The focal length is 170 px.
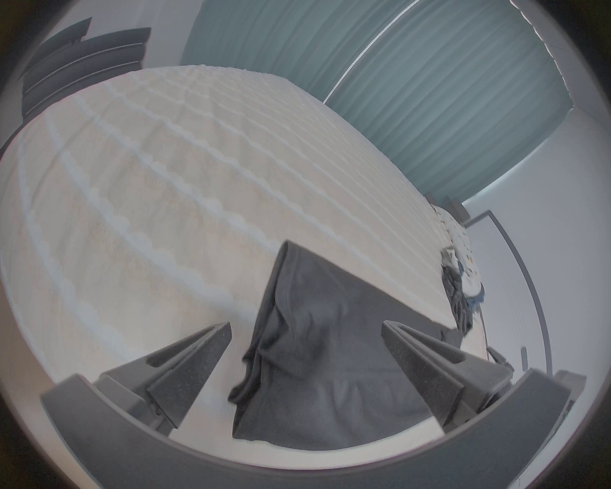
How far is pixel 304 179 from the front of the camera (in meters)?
0.28

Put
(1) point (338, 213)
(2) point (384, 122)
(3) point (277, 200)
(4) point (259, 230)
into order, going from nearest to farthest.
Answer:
1. (4) point (259, 230)
2. (3) point (277, 200)
3. (1) point (338, 213)
4. (2) point (384, 122)

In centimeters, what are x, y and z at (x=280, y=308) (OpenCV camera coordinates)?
(-2.2, 5.7, 14.1)

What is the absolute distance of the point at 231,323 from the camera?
12.0cm

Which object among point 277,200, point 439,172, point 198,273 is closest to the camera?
point 198,273

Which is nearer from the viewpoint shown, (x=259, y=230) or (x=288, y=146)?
(x=259, y=230)

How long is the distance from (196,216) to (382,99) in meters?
1.57

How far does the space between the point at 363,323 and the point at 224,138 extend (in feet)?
1.09

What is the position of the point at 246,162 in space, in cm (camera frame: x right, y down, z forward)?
(-8.5, -12.0, 21.8)

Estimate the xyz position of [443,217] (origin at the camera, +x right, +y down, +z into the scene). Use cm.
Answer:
(109.6, -21.5, 105.6)

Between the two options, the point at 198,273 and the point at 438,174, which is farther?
the point at 438,174

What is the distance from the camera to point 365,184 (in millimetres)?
440

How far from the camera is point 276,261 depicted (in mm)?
171

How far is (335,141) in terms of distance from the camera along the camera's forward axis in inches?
19.90

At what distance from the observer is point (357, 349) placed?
16.6 centimetres

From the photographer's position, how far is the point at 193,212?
0.14 meters

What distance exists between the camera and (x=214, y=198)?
0.17 meters

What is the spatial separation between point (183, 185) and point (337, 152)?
0.43 metres

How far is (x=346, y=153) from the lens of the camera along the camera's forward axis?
49.1cm

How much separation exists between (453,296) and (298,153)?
654 millimetres

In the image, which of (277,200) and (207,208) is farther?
(277,200)

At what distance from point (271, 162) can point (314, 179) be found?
87 mm

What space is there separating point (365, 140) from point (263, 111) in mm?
827
